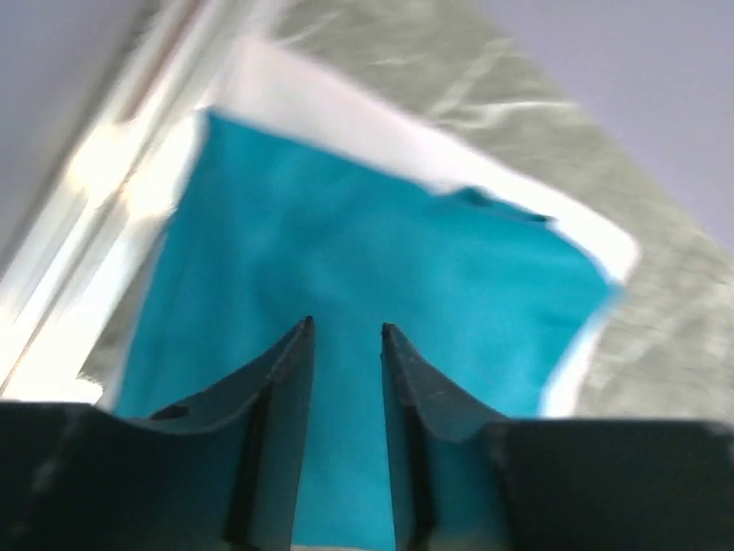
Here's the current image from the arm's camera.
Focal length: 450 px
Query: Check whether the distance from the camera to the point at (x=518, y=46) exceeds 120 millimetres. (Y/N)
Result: Y
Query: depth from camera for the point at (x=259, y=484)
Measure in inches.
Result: about 2.9 inches
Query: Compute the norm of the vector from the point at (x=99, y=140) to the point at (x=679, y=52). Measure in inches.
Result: about 12.2 inches
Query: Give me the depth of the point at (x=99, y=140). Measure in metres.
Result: about 0.203 metres
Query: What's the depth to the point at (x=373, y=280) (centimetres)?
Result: about 21.7 centimetres
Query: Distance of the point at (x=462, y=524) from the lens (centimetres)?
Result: about 4.2 centimetres
